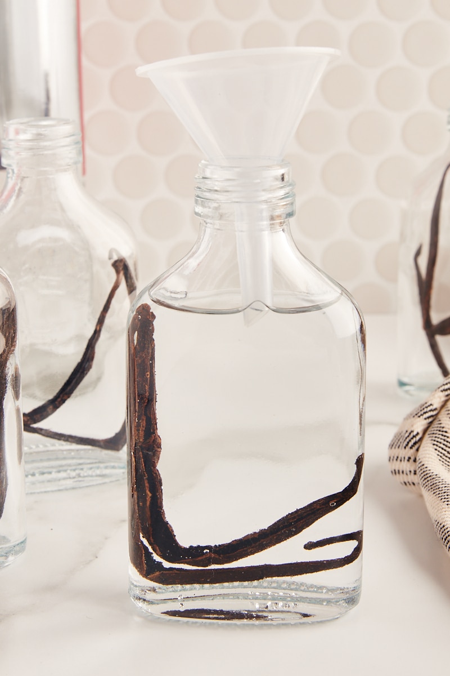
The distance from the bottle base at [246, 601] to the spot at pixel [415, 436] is 11cm.
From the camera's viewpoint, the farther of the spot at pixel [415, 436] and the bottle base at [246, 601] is the spot at pixel [415, 436].
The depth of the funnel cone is 36cm.
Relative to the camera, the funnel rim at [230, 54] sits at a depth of 35cm.
